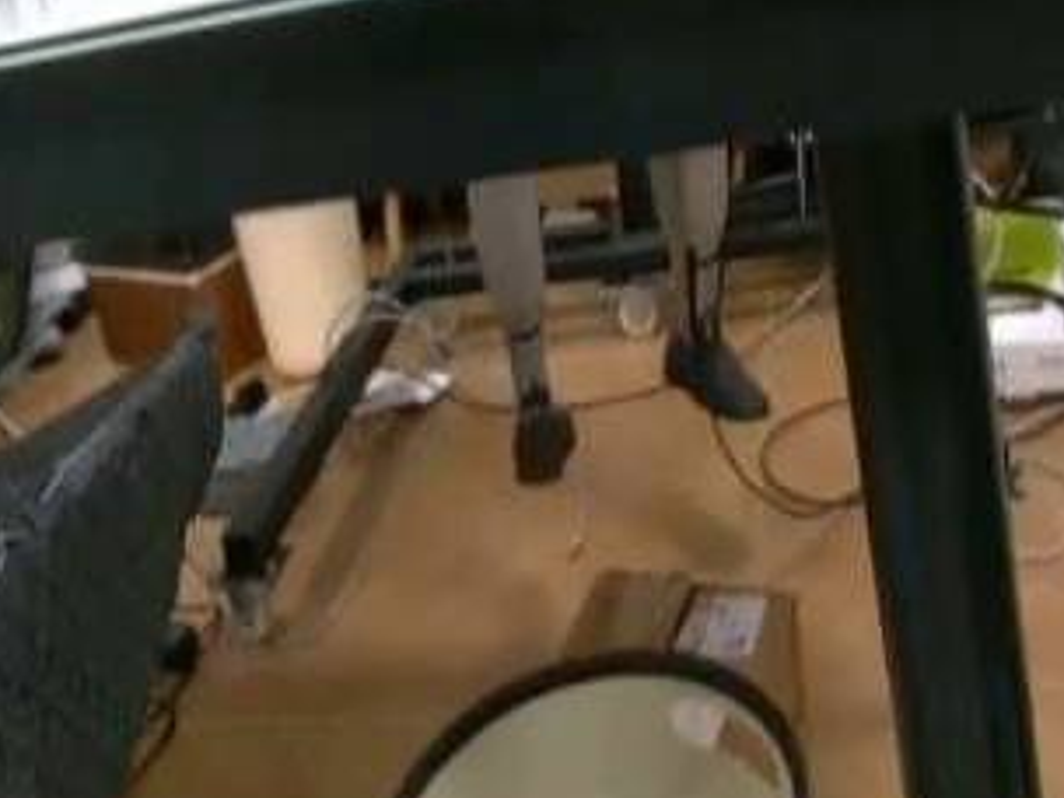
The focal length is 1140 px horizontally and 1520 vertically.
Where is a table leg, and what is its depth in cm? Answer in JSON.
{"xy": [911, 309], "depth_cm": 35.0}
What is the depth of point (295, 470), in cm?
161.1
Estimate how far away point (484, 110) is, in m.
0.290
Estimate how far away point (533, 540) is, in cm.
165.2
